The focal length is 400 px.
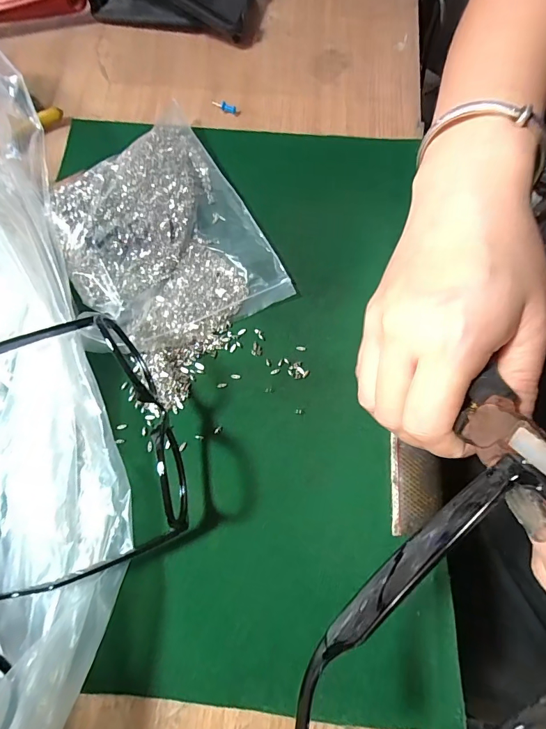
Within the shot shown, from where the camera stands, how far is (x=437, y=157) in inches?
6.92

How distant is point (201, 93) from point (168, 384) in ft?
0.903

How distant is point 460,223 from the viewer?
157 millimetres

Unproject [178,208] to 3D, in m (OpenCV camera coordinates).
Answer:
(-0.075, -0.123, 0.313)

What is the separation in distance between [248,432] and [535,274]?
0.637ft

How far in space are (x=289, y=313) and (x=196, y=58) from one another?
0.897ft

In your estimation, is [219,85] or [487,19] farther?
[219,85]

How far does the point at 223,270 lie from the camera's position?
308mm

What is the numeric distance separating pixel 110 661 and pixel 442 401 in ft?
0.838

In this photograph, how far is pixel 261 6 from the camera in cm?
39.4

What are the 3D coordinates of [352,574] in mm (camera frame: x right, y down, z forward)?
(52, 136, 256)

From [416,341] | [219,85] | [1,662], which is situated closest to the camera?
[416,341]

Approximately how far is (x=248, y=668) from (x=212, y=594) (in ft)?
0.155

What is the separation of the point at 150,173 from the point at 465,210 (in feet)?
0.818

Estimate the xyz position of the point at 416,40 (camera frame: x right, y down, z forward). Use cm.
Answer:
(13.8, -31.0, 37.8)

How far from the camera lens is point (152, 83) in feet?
1.211

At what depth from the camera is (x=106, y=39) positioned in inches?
15.01

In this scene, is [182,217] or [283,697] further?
[182,217]

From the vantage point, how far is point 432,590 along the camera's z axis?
0.247m

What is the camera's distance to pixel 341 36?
0.378 meters

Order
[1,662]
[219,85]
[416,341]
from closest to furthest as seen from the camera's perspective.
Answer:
1. [416,341]
2. [1,662]
3. [219,85]

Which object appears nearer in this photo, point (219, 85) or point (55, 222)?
point (55, 222)

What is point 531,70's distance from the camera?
0.819 feet
